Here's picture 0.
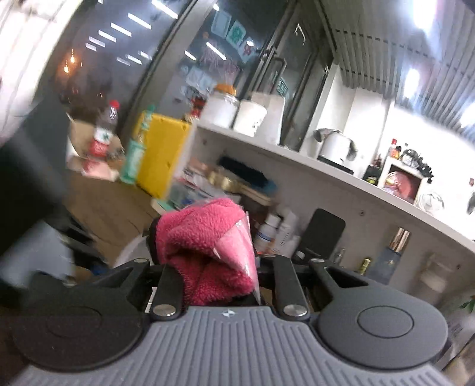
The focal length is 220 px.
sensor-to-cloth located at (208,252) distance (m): 0.078
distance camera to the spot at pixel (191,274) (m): 0.078
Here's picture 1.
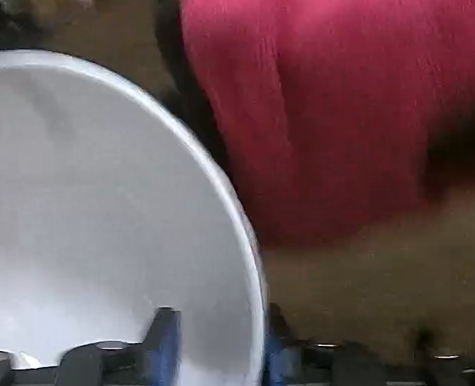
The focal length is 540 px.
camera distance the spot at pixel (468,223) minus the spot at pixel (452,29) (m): 0.129
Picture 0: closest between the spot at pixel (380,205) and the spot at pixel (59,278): spot at pixel (59,278)
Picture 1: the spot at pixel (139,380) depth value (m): 0.095
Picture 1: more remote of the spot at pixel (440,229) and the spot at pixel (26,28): spot at pixel (26,28)
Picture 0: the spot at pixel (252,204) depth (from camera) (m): 0.533
